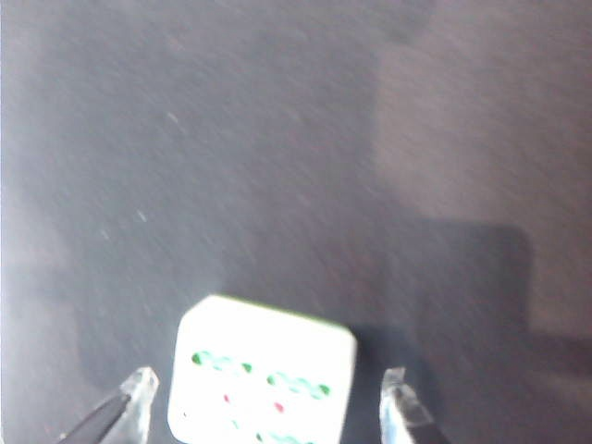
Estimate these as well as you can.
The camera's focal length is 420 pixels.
[request] Estimate the real-world distance between the sixth tile near (263, 375) and pixel (76, 198).
[reply] Straight line: 3.3 inches.
[request] From pixel (359, 92), how far is pixel (87, 243)?
[reply] Approximately 3.8 inches.
[request] between pixel (331, 104) and pixel (87, 243) which is further from camera
[reply] Pixel (87, 243) is further.
[request] How much is the distance from pixel (331, 104) to pixel (22, 412)?
[reply] ~6.0 inches
[request] Which is farther away in this picture, pixel (22, 412) or the sixth tile near (263, 375)?
[reply] Pixel (22, 412) is the farther one.
[request] Between pixel (56, 61) and pixel (540, 203), how far is it?
[reply] Close to 5.8 inches.
[request] Please report the distance between the lens and pixel (540, 203).
[reply] I'd estimate 4.3 inches.
[request] Can you tell me whether pixel (76, 198) or pixel (359, 92) is closer to the camera?
[reply] Pixel (359, 92) is closer.
